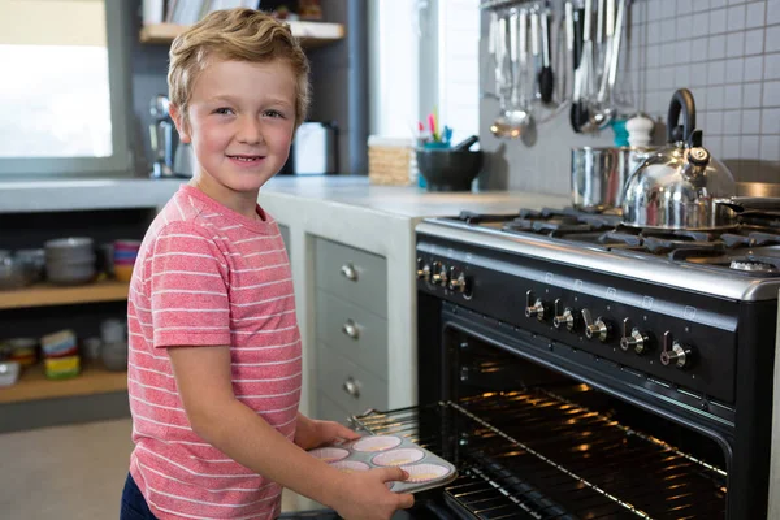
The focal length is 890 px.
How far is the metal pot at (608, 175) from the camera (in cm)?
175.0
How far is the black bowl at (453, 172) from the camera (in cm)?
242.1
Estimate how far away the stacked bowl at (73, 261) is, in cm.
302.7
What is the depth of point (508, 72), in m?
2.41
